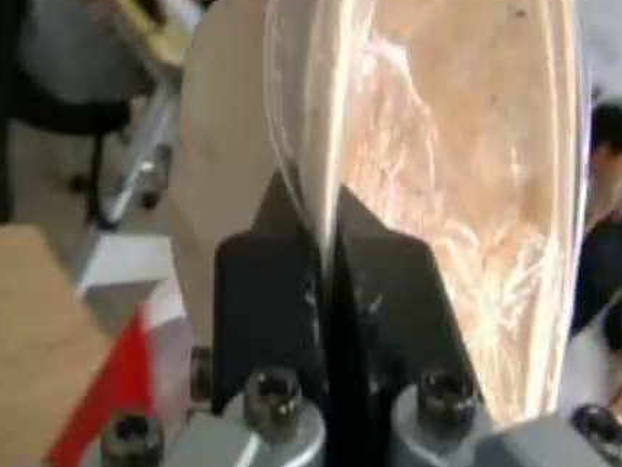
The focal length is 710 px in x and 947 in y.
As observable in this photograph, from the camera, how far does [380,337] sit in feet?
0.358

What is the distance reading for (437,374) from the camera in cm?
10.1

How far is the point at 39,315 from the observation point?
68.1cm

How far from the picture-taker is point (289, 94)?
0.136 metres

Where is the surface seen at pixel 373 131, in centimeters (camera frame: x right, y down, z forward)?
(1.6, -2.1, 19.7)

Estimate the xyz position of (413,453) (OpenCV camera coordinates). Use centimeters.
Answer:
(1.3, 2.1, 9.3)

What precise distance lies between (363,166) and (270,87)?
0.057 m

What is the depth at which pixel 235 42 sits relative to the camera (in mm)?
170

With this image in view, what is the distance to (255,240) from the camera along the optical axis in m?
0.125

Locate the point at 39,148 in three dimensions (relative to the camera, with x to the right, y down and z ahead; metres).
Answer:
(-0.956, -0.224, 2.413)

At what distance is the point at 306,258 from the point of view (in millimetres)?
122

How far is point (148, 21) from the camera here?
5.043 ft

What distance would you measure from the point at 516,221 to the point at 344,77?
118mm

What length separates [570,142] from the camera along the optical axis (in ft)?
0.752

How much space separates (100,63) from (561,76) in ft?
5.479
